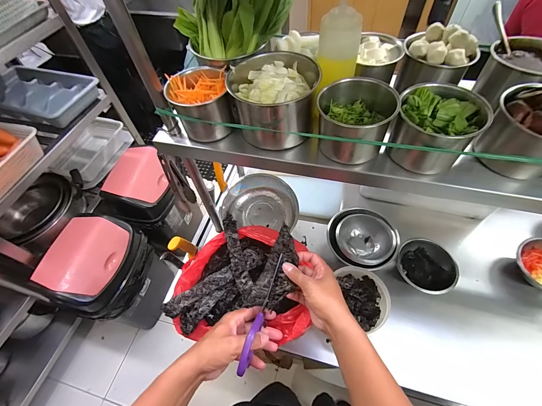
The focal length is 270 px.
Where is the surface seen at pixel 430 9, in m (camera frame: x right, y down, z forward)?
(1.203, -1.468, 2.016)

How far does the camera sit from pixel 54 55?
1.935m

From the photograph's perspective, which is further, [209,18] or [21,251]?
[21,251]

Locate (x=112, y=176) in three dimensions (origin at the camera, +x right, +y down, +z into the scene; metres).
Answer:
(-0.799, -0.135, 1.345)

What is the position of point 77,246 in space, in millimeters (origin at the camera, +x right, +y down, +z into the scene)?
(-822, 186, 1131)

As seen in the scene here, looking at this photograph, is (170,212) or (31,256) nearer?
(31,256)

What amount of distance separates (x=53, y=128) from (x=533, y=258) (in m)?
1.744

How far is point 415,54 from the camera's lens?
0.464 meters

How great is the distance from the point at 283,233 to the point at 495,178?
0.371 m

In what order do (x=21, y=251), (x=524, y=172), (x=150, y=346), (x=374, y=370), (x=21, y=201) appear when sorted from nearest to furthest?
(x=374, y=370)
(x=524, y=172)
(x=21, y=251)
(x=21, y=201)
(x=150, y=346)

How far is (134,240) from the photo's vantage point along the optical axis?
1210 mm

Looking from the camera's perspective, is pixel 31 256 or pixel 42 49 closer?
pixel 31 256

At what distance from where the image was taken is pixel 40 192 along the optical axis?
1295 millimetres

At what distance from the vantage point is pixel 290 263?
1.614ft

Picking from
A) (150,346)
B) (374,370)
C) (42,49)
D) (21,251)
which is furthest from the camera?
(42,49)

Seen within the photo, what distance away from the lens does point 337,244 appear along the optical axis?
2.477 ft

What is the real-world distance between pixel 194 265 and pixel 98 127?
1500 millimetres

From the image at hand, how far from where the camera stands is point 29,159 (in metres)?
0.999

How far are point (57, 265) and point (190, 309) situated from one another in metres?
0.893

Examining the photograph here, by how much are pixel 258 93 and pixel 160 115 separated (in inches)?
7.70

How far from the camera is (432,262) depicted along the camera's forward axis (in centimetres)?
71.7

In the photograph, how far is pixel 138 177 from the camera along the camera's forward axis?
135.9 cm

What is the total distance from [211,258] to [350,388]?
14.56 inches
